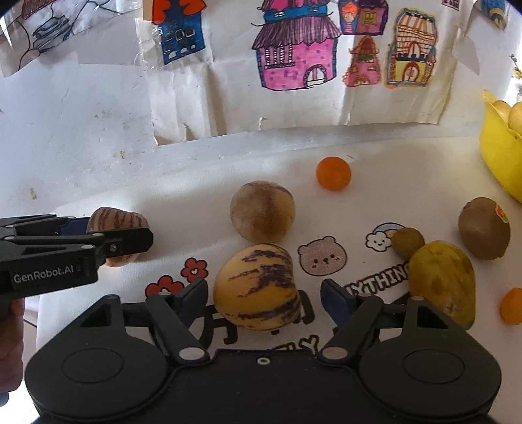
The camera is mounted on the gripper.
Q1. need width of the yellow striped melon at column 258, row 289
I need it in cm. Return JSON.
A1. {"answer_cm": 4.6}

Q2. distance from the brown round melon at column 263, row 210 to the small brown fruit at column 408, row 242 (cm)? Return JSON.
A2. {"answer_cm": 11.7}

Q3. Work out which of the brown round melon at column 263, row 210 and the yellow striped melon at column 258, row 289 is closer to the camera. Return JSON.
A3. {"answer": "yellow striped melon"}

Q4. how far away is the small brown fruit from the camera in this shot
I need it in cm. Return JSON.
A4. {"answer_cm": 16.8}

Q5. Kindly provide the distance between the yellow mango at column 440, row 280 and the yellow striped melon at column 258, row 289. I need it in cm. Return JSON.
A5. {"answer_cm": 11.4}

